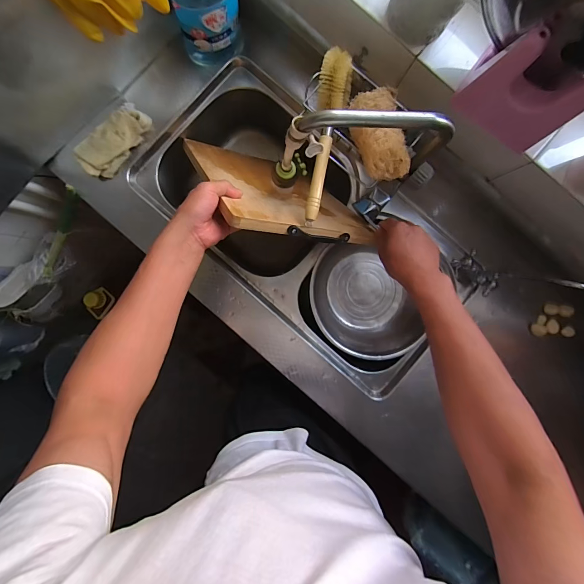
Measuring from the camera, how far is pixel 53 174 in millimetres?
654

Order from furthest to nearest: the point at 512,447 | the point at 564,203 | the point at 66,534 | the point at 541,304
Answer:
1. the point at 541,304
2. the point at 564,203
3. the point at 512,447
4. the point at 66,534

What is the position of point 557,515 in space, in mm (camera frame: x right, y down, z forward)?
(227, 188, 302)

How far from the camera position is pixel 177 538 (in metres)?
0.25

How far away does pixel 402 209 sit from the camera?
28.13 inches

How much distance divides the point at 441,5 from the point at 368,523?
64.2 cm

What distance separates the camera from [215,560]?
235 mm

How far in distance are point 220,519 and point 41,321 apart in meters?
0.96

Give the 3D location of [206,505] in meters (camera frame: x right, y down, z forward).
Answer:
(-0.070, 0.170, 0.281)

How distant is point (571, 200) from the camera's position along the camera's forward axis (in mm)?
517

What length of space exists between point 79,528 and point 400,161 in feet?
1.62

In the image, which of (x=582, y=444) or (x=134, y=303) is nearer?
(x=134, y=303)

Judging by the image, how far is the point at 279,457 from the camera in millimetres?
479

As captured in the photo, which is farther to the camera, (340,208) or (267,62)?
(267,62)

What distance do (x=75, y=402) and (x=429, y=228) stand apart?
0.68 m

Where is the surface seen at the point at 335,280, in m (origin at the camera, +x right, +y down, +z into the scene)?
(0.102, -0.035, 0.779)

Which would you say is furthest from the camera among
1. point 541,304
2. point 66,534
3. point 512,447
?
point 541,304

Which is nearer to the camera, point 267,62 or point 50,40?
point 50,40

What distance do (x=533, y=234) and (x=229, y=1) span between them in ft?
2.23

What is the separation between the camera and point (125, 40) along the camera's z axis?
0.53m

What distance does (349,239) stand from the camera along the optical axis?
528mm

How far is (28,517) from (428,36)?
70.7 centimetres

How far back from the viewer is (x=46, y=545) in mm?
227
